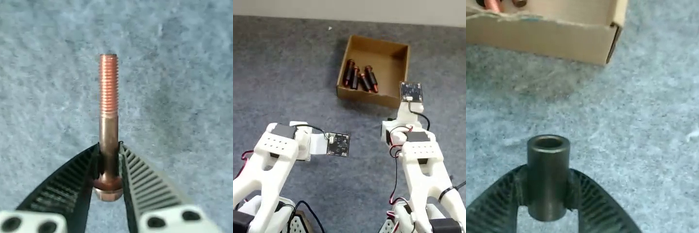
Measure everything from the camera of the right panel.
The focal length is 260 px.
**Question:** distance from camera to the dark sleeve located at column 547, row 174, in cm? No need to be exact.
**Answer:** 11cm

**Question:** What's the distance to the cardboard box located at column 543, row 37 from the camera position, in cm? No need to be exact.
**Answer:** 14cm

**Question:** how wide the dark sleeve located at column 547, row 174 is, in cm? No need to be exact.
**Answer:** 2cm

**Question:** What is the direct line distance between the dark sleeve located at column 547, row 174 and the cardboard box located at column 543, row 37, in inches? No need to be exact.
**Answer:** 3in

